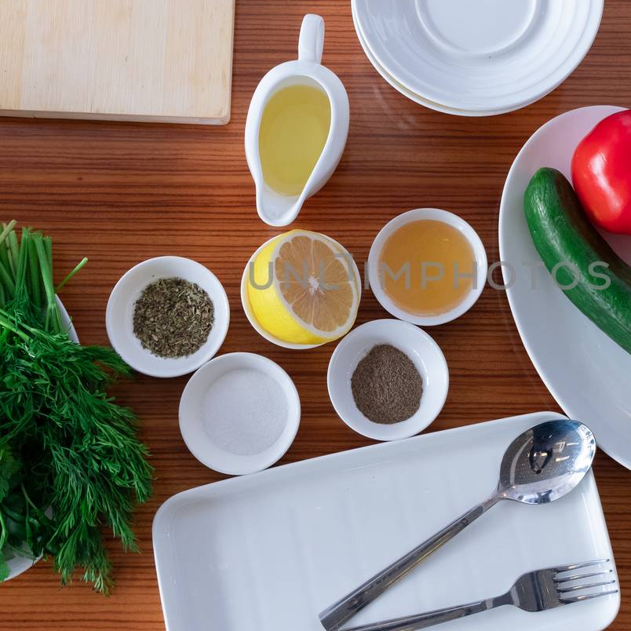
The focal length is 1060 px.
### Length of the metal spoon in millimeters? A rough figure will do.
191mm end to end.

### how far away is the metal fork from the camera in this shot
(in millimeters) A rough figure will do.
It's about 606mm away.

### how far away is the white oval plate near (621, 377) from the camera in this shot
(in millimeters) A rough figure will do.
That's 634mm.

